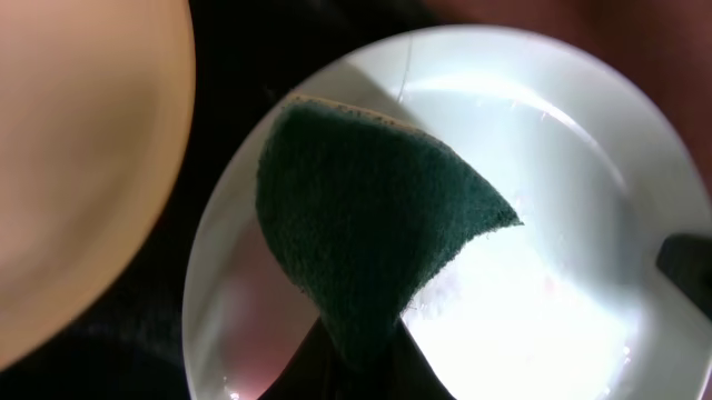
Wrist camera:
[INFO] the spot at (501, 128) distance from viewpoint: 139 millimetres.
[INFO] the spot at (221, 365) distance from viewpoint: 117 millimetres.
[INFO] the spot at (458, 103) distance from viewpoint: 135 millimetres.
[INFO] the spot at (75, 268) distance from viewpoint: 106 millimetres.
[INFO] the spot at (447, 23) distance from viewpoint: 159 millimetres.
